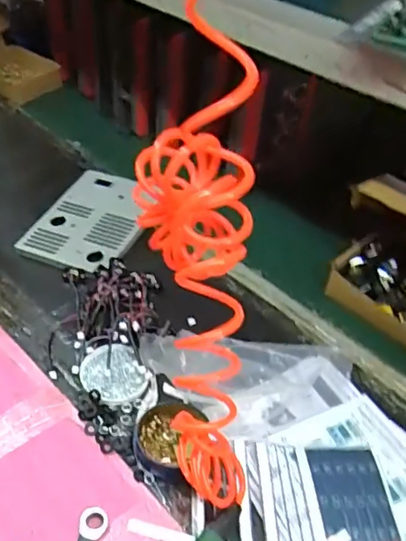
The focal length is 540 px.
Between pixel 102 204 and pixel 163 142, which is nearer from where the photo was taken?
pixel 163 142

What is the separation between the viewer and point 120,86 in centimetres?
125.7

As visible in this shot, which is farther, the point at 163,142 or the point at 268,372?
the point at 268,372

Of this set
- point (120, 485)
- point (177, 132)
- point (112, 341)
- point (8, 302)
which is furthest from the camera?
point (8, 302)

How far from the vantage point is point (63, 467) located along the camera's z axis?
2.115 ft

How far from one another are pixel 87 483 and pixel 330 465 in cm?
31.0

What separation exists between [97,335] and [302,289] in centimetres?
39.0

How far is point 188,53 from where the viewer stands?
1.076 metres

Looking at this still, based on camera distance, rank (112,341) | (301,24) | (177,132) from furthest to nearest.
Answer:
(112,341) > (301,24) > (177,132)

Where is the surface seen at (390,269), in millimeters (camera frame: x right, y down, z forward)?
(287, 6, 894)

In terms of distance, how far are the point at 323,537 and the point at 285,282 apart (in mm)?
489

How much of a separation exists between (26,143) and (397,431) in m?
0.994

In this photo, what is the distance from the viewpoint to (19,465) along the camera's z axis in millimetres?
642

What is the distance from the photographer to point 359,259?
2.977 feet

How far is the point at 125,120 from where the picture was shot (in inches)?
50.58

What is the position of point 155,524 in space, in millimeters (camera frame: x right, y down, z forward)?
(-55, 301, 594)

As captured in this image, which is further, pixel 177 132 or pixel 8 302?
pixel 8 302

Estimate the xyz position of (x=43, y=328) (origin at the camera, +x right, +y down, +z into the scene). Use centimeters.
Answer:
(-25.6, 9.5, 83.2)

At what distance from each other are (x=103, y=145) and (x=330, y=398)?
2.788 ft

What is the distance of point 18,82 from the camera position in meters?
1.526

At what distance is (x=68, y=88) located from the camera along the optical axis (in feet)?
5.043

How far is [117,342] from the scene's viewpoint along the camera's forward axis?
30.93 inches

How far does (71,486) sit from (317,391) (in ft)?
1.187
